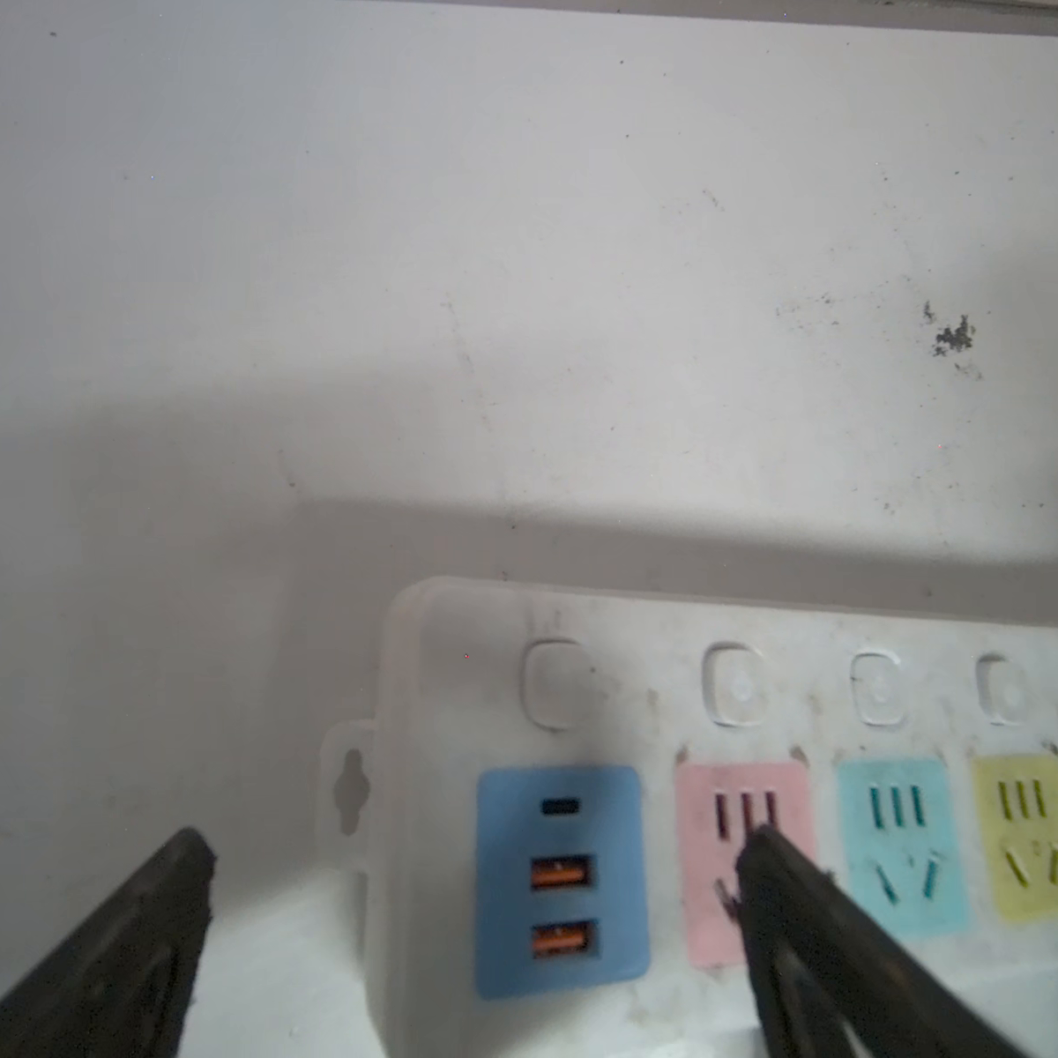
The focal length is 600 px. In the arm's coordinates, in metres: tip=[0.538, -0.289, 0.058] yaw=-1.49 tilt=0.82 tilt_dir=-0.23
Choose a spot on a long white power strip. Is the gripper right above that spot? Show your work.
Long white power strip: pixel (1014, 780)
Spot straight below the gripper: (447, 846)
Gap right in the image ≈ 0.147 m
Gap up in the image ≈ 0.005 m
Image right, in the arm's axes = (cos(yaw), sin(yaw)) = (cos(-1.49), sin(-1.49)) = (0.081, -0.997)
Image up, in the arm's axes = (-sin(yaw), cos(yaw)) = (0.997, 0.081)
Move = gap right × image right + gap up × image up = 0.147 × (0.081, -0.997) + 0.005 × (0.997, 0.081) = (0.017, -0.146) m
Target = tip + move = (0.538, -0.289) + (0.017, -0.146) = (0.555, -0.435) m
Length of the move = √(0.017² + (-0.146)²) = 0.147 m
Lined up (within 0.02 m)? 0.147 ≥ 0.02, so no
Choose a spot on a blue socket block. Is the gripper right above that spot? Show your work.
Blue socket block: pixel (549, 813)
Spot straight below the gripper: (447, 846)
Gap right in the image ≈ 0.020 m
Gap up in the image ≈ 0.004 m
Image right, in the arm's axes = (cos(yaw), sin(yaw)) = (cos(-1.49), sin(-1.49)) = (0.081, -0.997)
Image up, in the arm's axes = (-sin(yaw), cos(yaw)) = (0.997, 0.081)
Move = gap right × image right + gap up × image up = 0.020 × (0.081, -0.997) + 0.004 × (0.997, 0.081) = (0.006, -0.020) m
Target = tip + move = (0.538, -0.289) + (0.006, -0.020) = (0.544, -0.309) m
Length of the move = √(0.006² + (-0.020)²) = 0.021 m
Lined up (within 0.02 m)? 0.021 ≥ 0.02, so no
